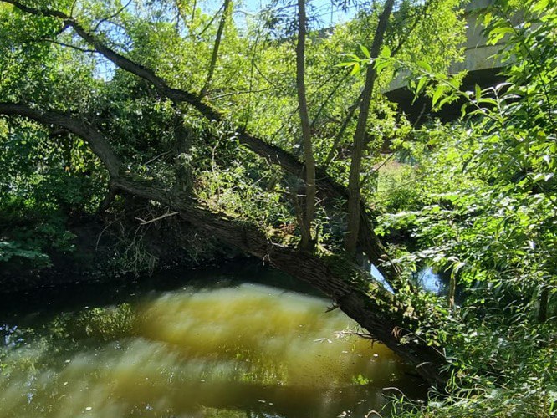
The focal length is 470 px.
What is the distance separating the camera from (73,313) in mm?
7073

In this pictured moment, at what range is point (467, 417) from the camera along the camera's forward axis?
109 inches

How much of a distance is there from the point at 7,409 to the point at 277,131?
4674 mm

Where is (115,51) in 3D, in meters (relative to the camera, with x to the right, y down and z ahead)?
(-2.69, -2.52, 7.91)

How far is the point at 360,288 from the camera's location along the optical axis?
469 centimetres

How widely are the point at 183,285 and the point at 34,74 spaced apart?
4.60 m

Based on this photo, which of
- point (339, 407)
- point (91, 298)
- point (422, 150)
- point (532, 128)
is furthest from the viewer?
point (91, 298)

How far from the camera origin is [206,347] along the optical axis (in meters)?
5.94

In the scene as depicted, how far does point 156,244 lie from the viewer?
963 centimetres

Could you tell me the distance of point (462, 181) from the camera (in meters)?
3.62

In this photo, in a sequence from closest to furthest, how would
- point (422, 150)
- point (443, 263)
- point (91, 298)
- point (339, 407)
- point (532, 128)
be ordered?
point (532, 128)
point (443, 263)
point (339, 407)
point (422, 150)
point (91, 298)

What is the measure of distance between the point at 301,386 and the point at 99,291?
517 cm

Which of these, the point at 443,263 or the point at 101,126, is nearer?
the point at 443,263

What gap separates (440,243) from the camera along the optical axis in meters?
3.84

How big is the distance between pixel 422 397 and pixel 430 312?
0.90 metres

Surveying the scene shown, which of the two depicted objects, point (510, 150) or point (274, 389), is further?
point (274, 389)

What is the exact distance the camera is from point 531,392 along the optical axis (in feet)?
8.36

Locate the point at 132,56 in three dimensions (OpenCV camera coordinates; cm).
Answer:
(-241, -242, 788)

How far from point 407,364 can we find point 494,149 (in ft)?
10.2

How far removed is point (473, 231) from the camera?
2.98m

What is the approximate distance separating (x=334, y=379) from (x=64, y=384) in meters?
2.94

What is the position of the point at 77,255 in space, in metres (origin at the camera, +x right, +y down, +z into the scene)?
(-3.90, 0.90, 8.66)

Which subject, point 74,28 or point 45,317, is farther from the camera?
point 74,28
